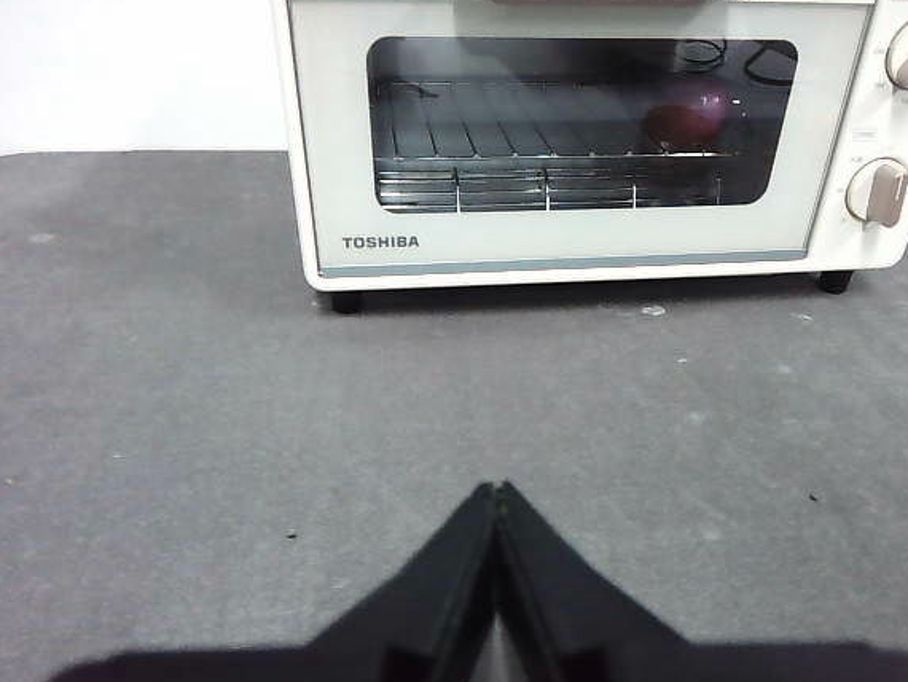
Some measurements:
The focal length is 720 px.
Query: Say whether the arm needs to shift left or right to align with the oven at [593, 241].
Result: Right
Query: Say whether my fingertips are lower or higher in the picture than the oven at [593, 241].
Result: Lower
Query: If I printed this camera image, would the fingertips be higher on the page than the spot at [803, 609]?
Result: Yes
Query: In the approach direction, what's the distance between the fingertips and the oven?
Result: About 12.2 inches
